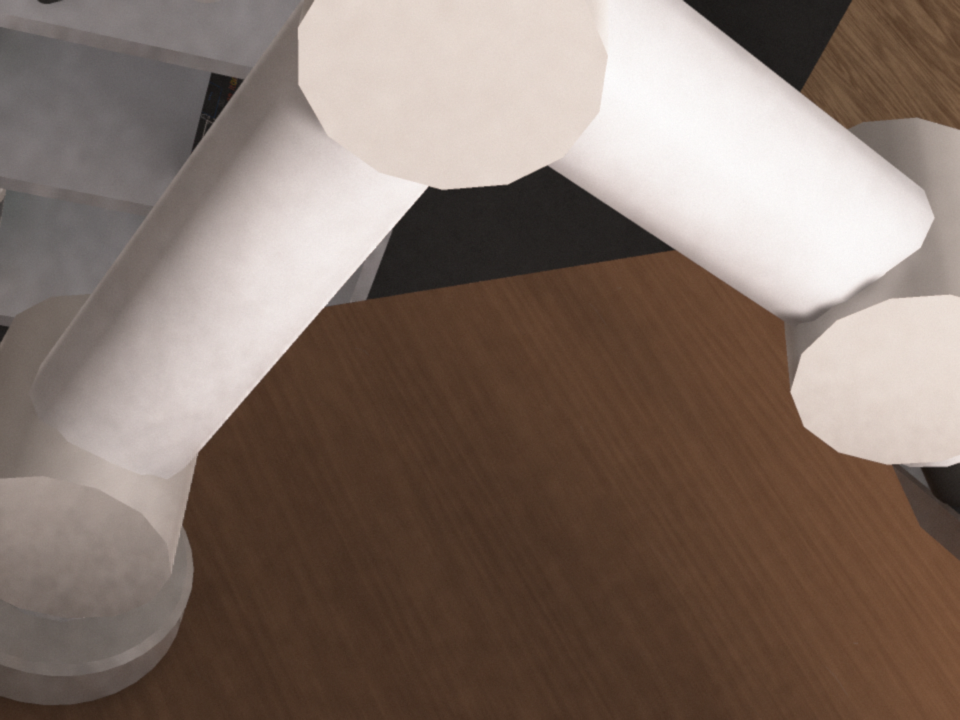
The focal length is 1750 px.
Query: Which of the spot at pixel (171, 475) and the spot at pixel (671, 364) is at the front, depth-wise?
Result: the spot at pixel (171, 475)
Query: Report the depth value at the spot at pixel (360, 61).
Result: around 576 mm
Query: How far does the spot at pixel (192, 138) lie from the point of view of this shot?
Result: around 1913 mm
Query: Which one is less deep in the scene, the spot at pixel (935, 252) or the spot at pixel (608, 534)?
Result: the spot at pixel (935, 252)
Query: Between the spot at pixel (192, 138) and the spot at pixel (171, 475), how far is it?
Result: around 1180 mm
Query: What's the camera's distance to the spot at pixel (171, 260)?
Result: around 687 mm
